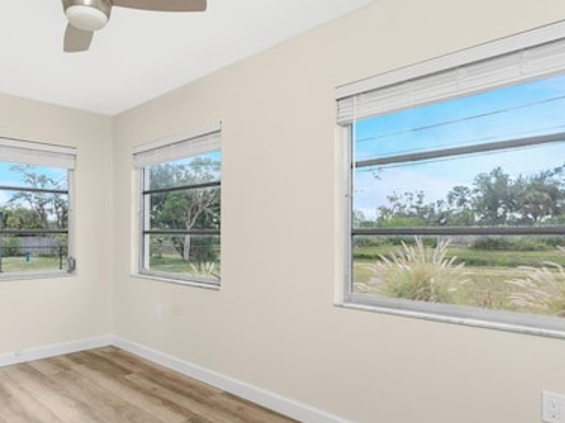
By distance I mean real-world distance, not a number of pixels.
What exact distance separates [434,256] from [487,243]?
26cm

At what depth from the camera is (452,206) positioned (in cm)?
235

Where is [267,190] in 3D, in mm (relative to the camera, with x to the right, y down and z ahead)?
(-124, -144, 3007)

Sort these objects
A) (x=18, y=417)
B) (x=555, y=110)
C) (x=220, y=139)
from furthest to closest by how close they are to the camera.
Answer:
(x=220, y=139), (x=18, y=417), (x=555, y=110)

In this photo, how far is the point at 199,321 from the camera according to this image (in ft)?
11.3

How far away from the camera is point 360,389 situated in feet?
8.20

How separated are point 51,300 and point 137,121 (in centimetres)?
199

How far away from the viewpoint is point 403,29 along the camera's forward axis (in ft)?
8.02

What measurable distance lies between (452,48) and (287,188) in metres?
1.21

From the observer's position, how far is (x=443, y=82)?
234 cm

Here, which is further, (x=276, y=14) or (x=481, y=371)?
(x=276, y=14)

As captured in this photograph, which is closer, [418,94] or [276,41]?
[418,94]

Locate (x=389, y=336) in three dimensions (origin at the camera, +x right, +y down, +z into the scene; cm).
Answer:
(57, 69, 242)

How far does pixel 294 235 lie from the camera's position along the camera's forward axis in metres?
2.84

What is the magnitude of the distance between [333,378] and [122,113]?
3.36 meters

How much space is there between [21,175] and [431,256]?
363 centimetres

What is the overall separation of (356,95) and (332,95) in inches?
6.1

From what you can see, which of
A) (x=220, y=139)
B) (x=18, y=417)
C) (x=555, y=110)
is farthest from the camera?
(x=220, y=139)

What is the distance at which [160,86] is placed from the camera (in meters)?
3.68

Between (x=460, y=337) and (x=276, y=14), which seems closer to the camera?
(x=460, y=337)

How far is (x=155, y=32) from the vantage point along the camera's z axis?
2679mm

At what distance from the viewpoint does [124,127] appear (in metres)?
4.33

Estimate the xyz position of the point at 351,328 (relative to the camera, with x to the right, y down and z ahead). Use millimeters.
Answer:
(389, 694, 2552)
